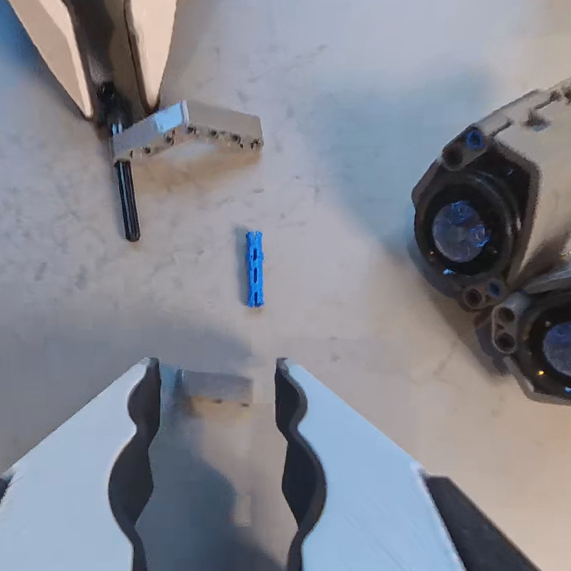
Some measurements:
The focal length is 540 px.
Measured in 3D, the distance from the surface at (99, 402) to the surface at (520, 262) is 114 mm.
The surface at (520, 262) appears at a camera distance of 155 mm.
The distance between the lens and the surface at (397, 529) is 79 mm.
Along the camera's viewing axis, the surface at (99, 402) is 107 mm out.
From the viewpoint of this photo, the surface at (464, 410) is 166 mm away.
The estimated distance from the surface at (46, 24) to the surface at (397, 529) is 173 mm.
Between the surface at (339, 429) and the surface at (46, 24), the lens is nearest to the surface at (339, 429).
